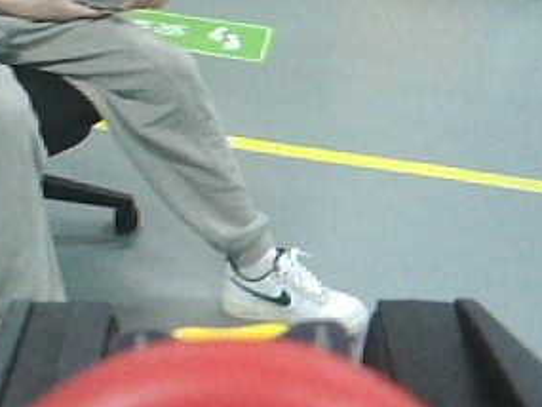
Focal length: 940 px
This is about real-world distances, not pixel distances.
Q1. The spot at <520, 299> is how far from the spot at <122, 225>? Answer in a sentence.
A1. In the real scene, the spot at <122, 225> and the spot at <520, 299> are separated by 0.82 meters, point to point.

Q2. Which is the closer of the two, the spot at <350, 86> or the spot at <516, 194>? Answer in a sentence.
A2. Looking at the spot at <350, 86> and the spot at <516, 194>, what sits nearer the lens is the spot at <516, 194>.

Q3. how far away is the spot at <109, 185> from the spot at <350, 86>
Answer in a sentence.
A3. The segment joining the spot at <350, 86> and the spot at <109, 185> has a length of 0.87 meters.

